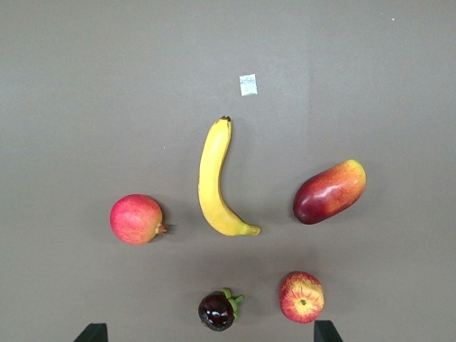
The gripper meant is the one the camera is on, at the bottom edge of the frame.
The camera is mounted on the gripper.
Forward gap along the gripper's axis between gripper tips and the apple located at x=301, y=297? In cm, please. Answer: 34.9 cm.
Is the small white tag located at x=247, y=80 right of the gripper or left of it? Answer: Right.
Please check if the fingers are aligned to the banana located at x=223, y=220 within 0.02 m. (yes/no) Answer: Yes.
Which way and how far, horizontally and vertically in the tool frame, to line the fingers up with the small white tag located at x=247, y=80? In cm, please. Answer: Right 2.8 cm, up 20.7 cm.
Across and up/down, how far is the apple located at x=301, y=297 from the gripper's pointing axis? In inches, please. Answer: Right 4.3 in, down 4.6 in.
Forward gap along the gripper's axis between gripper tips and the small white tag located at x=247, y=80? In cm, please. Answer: 38.5 cm.
